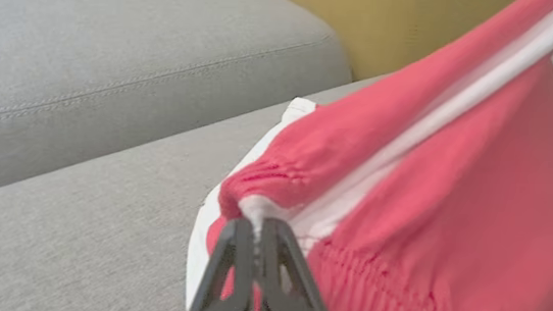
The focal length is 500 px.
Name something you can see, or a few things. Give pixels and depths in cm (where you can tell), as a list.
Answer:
- grey seat (30, 28): 54.8 cm
- garment (468, 230)

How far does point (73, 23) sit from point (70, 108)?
13.1cm

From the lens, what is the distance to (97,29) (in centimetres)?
57.0

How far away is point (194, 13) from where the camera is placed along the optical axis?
642 mm

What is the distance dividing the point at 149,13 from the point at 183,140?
312 mm

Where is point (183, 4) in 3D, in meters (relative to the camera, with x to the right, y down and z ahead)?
(-0.121, -0.195, 0.656)

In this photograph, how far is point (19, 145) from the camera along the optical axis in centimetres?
46.5

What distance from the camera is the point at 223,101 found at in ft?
1.96

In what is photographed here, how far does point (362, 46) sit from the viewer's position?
772 millimetres

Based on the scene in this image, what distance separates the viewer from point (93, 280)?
232 mm

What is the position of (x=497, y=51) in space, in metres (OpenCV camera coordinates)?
(0.076, -0.036, 0.177)

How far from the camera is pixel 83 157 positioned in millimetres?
497

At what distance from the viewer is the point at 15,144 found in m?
0.46

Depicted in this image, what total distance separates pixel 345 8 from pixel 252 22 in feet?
0.61
